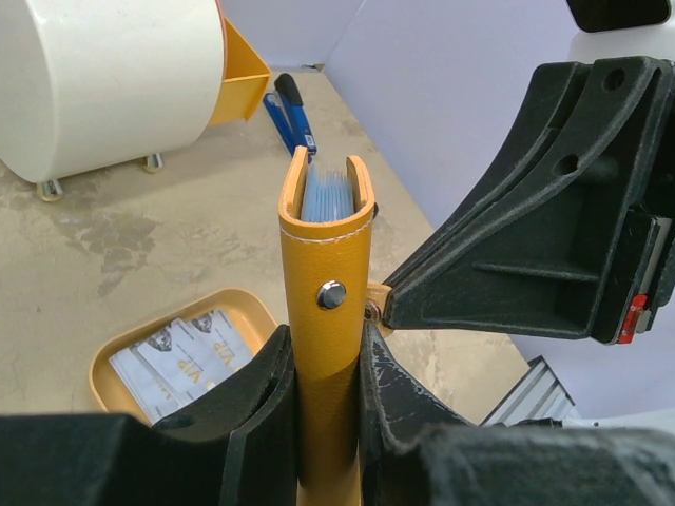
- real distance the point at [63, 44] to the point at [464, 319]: 354 mm.
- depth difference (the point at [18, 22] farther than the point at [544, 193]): 188 mm.
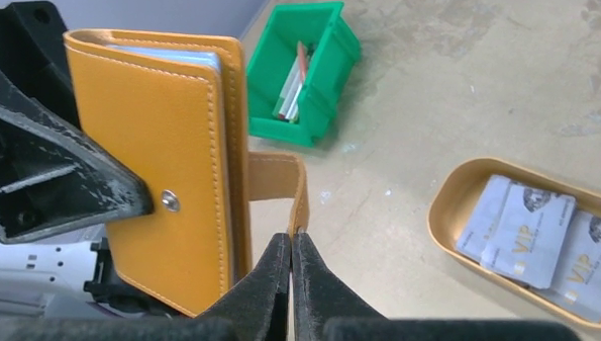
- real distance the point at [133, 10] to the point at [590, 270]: 697 mm.
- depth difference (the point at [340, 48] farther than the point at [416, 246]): 111 mm.
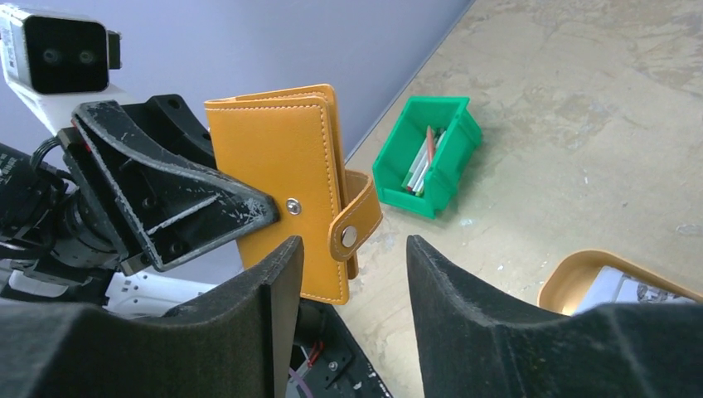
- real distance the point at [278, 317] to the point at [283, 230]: 88 mm.
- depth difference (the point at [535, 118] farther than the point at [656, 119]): 106 mm.
